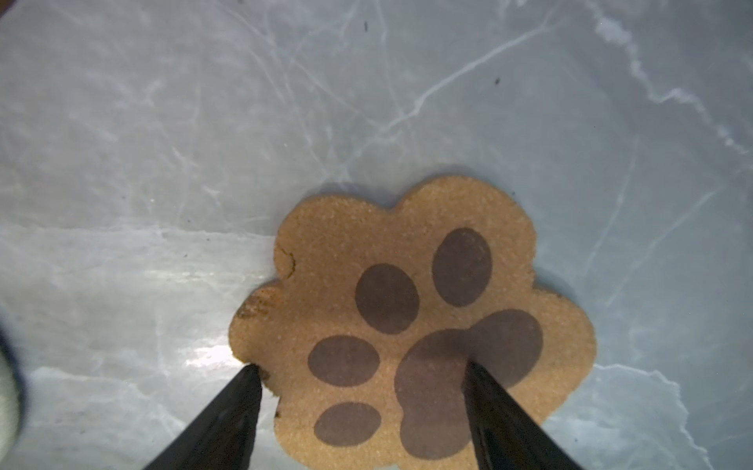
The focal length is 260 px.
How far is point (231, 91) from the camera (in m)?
0.076
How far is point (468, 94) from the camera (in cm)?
7.8
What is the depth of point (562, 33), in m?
0.075
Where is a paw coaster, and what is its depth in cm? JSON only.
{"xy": [407, 252], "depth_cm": 8.4}
